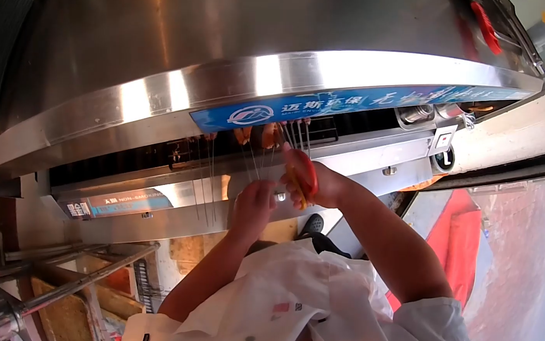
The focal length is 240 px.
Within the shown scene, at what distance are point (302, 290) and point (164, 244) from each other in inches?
54.81

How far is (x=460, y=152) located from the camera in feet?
3.640

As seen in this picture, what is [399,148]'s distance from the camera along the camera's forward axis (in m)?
0.671

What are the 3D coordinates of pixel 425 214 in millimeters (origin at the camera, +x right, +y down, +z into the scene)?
(1325, 401, 1732)

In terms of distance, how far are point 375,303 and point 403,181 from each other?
0.654 m

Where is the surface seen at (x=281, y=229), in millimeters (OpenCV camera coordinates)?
(55, 377, 1483)

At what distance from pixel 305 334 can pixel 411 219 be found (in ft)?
5.945

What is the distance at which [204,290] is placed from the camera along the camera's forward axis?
0.389 meters

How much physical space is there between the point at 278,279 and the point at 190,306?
0.566 ft

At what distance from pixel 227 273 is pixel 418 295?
1.129 ft

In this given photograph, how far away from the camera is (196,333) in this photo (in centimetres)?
25.0

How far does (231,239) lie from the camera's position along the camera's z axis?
0.432 m

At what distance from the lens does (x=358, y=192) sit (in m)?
0.372

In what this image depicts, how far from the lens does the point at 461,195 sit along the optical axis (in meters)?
1.836

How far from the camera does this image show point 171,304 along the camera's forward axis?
14.58 inches

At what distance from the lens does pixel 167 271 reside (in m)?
1.464

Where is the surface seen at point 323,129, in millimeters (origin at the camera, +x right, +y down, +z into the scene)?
(132, -106, 607)
